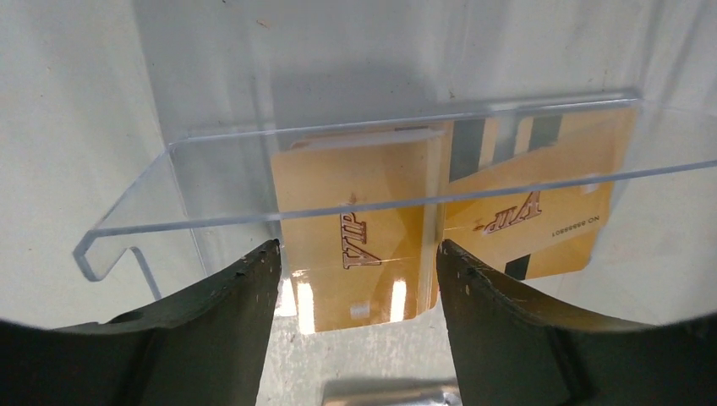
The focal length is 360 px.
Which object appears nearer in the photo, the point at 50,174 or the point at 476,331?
the point at 476,331

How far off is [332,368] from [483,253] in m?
0.106

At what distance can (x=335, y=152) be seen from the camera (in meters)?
0.123

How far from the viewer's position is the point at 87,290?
15.3 centimetres

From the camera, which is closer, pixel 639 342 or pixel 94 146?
pixel 639 342

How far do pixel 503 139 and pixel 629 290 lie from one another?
14.6 centimetres

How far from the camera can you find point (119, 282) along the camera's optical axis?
6.04 inches

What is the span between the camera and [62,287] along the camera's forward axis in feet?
0.493

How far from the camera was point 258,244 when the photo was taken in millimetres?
156

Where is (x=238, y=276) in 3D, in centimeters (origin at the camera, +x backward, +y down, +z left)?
(-10.5, 2.1, 3.6)

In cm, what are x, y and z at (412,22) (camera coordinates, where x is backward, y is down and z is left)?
(-12.3, -6.2, -1.7)

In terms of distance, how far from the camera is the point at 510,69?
0.137 metres

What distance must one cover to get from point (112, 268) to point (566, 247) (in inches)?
8.24

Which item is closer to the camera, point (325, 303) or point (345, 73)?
point (345, 73)

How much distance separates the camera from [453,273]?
121 mm

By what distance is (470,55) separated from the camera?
0.132m

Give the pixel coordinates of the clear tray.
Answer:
(380, 127)

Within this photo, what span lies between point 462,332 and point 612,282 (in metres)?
0.151
